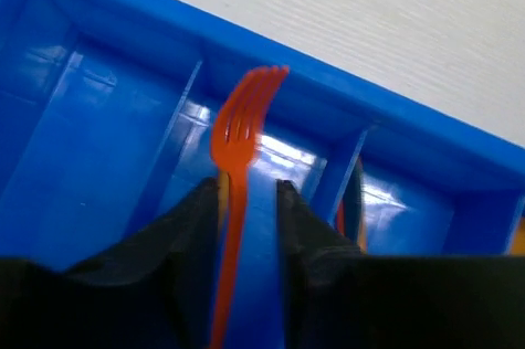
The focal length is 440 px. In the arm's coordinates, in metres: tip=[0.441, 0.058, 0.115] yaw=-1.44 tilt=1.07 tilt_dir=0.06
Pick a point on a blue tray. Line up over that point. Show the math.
Blue tray: at (73, 86)
Spot straight below the gripper: (232, 201)
Gap right in the image ≈ -0.092 m
Gap up in the image ≈ 0.064 m
Image right, in the arm's axes = (cos(yaw), sin(yaw)) = (cos(-1.44), sin(-1.44)) = (0.130, -0.991)
Image up, in the arm's axes = (-sin(yaw), cos(yaw)) = (0.991, 0.130)
Move = gap right · image right + gap up · image up = -0.092 · (0.130, -0.991) + 0.064 · (0.991, 0.130) = (0.051, 0.099) m
Target = tip + move = (0.441, 0.058) + (0.051, 0.099) = (0.492, 0.157) m
Distance to move = √(0.051² + 0.099²) = 0.111 m
Already lined up (within 0.02 m)? 0.111 ≥ 0.02, so no
